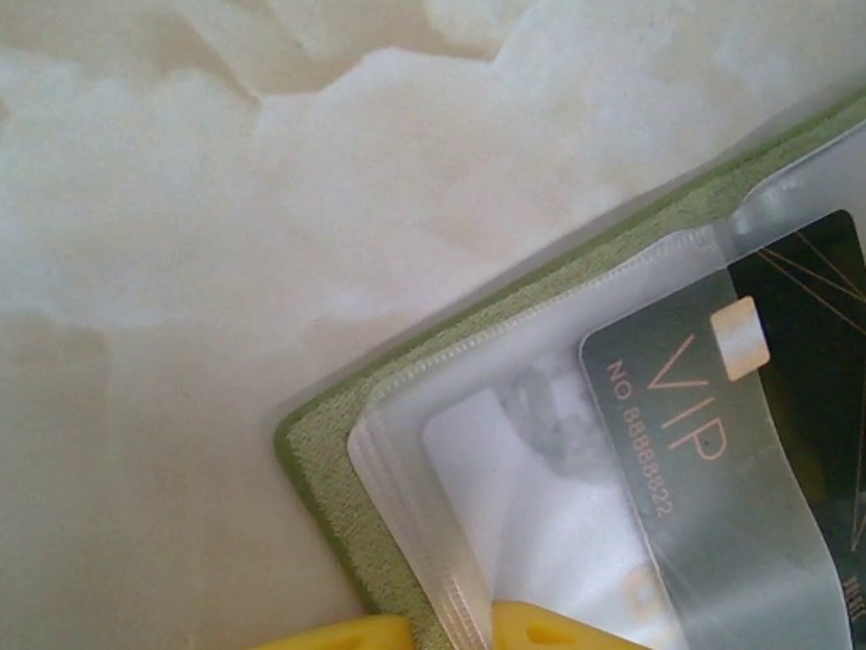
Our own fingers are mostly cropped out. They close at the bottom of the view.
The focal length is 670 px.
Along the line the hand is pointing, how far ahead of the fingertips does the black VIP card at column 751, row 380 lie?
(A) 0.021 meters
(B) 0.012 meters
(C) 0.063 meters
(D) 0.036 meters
D
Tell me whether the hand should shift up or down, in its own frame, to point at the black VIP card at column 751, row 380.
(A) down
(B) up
B
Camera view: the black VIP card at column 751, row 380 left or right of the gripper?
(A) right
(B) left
A
